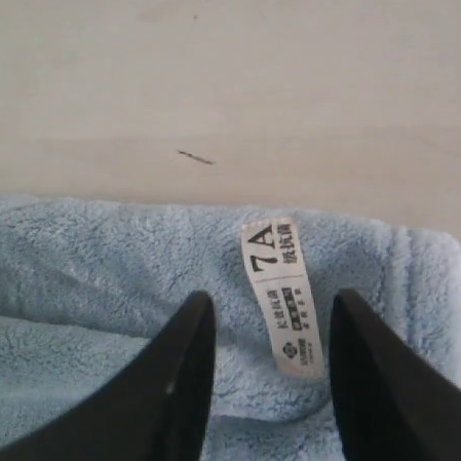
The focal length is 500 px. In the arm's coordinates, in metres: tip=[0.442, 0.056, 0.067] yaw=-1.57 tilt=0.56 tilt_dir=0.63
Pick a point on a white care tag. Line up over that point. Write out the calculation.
White care tag: at (273, 261)
Going straight down, the gripper lands at: (325, 300)
Offset right in the image ≈ -0.017 m
Offset up in the image ≈ 0.013 m
Image right, in the arm's axes = (cos(yaw), sin(yaw)) = (cos(-1.57), sin(-1.57)) = (0.001, -1.000)
Image up, in the arm's axes = (-sin(yaw), cos(yaw)) = (1.000, 0.001)
Move = offset right × image right + offset up × image up = -0.017 × (0.001, -1.000) + 0.013 × (1.000, 0.001) = (0.013, 0.017) m
Target = tip + move = (0.442, 0.056) + (0.013, 0.017) = (0.455, 0.073) m
Length of the move = √(0.013² + 0.017²) = 0.021 m
Already lined up (within 0.02 m)? 0.021 ≥ 0.02, so no
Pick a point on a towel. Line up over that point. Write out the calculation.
Towel: at (62, 285)
Going straight down, the gripper lands at: (325, 300)
Offset right in the image ≈ -0.117 m
Offset up in the image ≈ -0.001 m
Image right, in the arm's axes = (cos(yaw), sin(yaw)) = (cos(-1.57), sin(-1.57)) = (0.001, -1.000)
Image up, in the arm's axes = (-sin(yaw), cos(yaw)) = (1.000, 0.001)
Move = offset right × image right + offset up × image up = -0.117 × (0.001, -1.000) + (-0.001) × (1.000, 0.001) = (-0.001, 0.117) m
Target = tip + move = (0.442, 0.056) + (-0.001, 0.117) = (0.441, 0.173) m
Length of the move = √((-0.001)² + 0.117²) = 0.117 m
Already lined up (within 0.02 m)? 0.117 ≥ 0.02, so no
